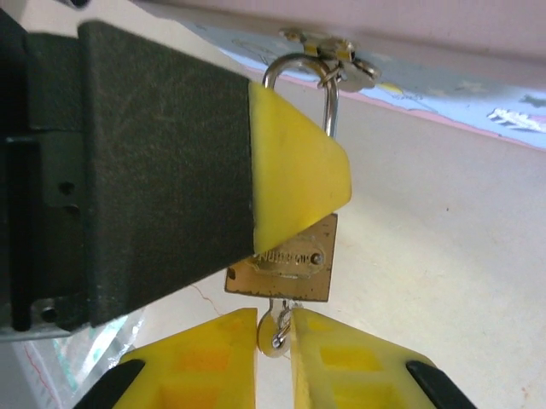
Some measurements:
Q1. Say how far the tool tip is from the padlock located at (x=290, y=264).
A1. 0.7 inches.

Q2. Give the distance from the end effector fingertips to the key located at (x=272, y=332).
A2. 0.2 inches.

